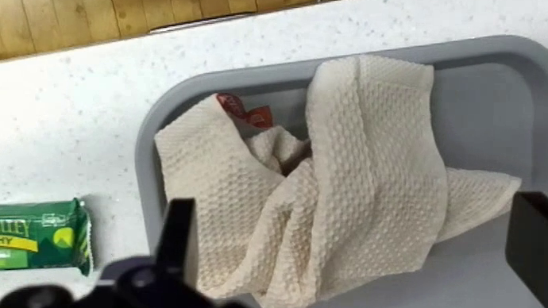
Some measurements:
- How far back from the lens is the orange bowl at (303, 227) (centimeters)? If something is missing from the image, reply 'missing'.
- missing
